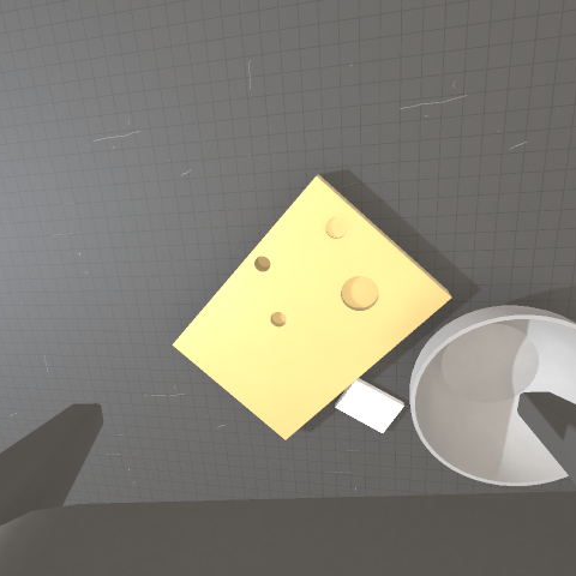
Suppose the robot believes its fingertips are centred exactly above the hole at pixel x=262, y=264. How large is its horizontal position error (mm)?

78 mm

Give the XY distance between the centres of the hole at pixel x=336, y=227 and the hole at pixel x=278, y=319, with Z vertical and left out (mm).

100 mm

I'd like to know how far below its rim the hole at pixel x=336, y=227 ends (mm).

3 mm

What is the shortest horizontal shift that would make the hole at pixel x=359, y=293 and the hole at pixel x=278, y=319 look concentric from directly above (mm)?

78 mm

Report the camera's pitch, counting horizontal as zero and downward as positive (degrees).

69°

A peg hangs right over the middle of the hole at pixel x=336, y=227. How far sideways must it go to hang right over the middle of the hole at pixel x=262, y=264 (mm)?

72 mm

